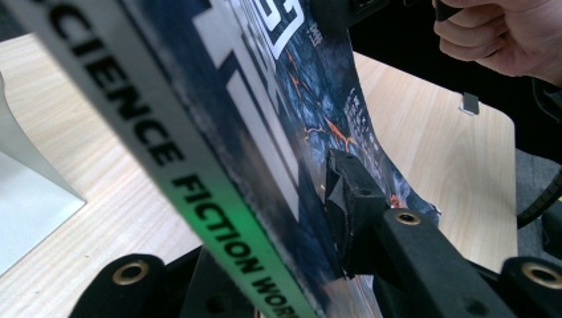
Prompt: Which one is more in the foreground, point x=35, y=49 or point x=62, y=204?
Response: Point x=62, y=204.

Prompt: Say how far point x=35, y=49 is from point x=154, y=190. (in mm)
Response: ~275 mm.

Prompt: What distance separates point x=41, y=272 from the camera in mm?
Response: ~190 mm.

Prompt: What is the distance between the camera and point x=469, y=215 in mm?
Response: ~273 mm.

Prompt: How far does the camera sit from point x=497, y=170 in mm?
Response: ~319 mm.

